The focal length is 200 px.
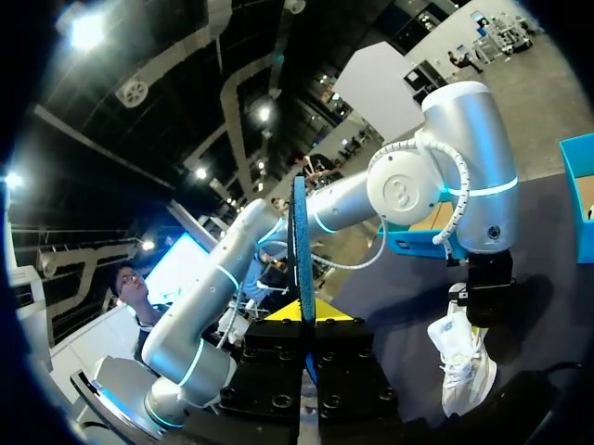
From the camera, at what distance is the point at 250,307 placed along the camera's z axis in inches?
148.59

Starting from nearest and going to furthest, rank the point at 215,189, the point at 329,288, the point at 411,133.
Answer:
the point at 329,288
the point at 411,133
the point at 215,189

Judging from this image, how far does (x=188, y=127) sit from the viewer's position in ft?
14.19

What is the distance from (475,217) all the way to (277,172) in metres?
7.82

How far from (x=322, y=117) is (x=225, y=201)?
494.5cm

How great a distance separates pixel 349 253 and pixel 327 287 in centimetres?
64.3

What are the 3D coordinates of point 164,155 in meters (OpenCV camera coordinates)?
(-4.232, -2.123, 4.242)

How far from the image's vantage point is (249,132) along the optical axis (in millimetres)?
6529

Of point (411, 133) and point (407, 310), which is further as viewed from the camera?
point (411, 133)

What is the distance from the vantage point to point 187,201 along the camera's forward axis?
6244 millimetres

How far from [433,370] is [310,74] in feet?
25.48

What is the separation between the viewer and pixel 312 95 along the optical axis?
605.7 centimetres

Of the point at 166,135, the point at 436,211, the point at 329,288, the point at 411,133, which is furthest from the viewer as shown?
the point at 411,133

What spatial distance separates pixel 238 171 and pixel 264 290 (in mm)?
5656

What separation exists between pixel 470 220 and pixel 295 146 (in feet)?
26.61

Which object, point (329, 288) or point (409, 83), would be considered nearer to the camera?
point (329, 288)

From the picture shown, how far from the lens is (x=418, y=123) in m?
4.53

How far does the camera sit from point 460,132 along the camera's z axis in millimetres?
129

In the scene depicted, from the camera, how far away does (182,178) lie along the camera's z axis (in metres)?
5.46

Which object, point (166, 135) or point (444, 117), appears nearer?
point (444, 117)

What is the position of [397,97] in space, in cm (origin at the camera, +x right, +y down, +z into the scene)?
(253.3, -376.9, 430.8)

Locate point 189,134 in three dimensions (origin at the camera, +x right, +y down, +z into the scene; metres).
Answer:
(-3.588, -2.785, 4.544)

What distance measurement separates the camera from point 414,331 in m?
0.46
